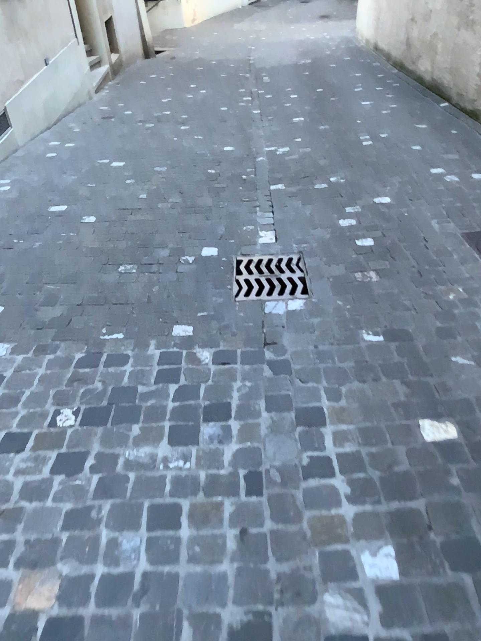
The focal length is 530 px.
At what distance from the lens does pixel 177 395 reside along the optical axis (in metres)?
1.93

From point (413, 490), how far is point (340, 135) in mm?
4117

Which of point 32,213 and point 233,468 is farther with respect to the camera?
point 32,213

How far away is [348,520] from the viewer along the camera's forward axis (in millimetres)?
1434

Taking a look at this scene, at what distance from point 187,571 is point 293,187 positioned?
3029 mm

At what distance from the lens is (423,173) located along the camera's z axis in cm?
389

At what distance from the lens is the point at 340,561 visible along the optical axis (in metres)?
1.34

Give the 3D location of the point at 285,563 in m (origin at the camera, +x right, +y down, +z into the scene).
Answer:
(0.12, 0.63, 1.34)

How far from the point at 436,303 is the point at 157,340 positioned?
1226 millimetres

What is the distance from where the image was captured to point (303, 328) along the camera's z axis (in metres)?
2.27

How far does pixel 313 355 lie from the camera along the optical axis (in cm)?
210

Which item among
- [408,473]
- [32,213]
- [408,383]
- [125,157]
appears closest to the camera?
[408,473]

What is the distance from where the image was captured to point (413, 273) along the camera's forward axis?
103 inches

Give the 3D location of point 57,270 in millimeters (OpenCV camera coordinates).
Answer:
(-984, -234, 2879)

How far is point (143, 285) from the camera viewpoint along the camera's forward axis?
106 inches

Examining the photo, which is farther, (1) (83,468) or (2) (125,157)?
(2) (125,157)

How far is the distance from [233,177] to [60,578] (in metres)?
3.35

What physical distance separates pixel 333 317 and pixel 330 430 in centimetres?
69

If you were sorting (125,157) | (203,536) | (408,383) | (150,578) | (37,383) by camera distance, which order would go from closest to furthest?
(150,578) → (203,536) → (408,383) → (37,383) → (125,157)

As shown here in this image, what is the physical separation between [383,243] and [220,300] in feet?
3.37

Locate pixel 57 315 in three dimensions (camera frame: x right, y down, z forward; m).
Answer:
(-0.84, 0.01, 2.46)

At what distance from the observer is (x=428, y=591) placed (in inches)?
49.1

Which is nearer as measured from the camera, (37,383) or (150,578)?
(150,578)
